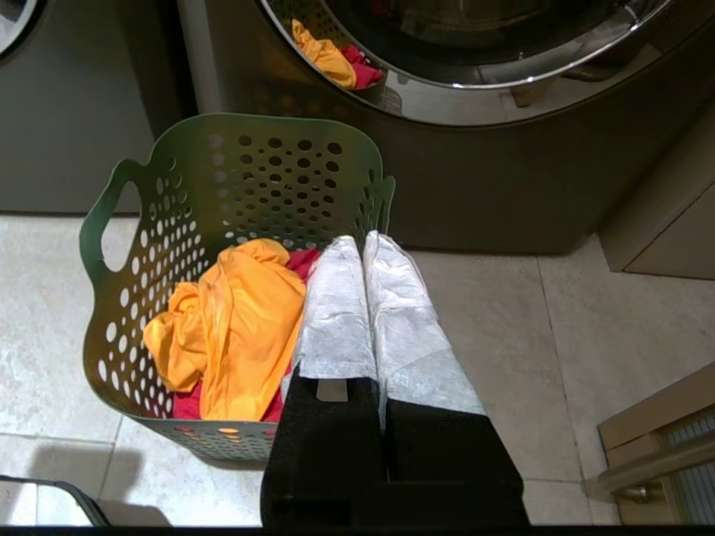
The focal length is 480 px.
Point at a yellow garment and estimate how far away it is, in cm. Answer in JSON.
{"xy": [317, 49], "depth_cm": 56.5}
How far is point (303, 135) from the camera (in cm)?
62.8
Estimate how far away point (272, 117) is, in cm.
60.5
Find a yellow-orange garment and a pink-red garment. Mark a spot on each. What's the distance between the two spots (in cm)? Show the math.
Yellow-orange garment: at (221, 336), depth ≈ 59.2 cm
Pink-red garment: at (367, 73), depth ≈ 58.1 cm
Gap in the image plane ≈ 36.7 cm
Depth gap = 59.2 − 58.1 = 1.1 cm
Distance = √(gap in the image plane² + depth gap²) = √(36.7² + 1.1²) = 36.7 cm
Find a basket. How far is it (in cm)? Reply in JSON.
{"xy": [248, 177], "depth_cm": 68.5}
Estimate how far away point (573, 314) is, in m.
0.83
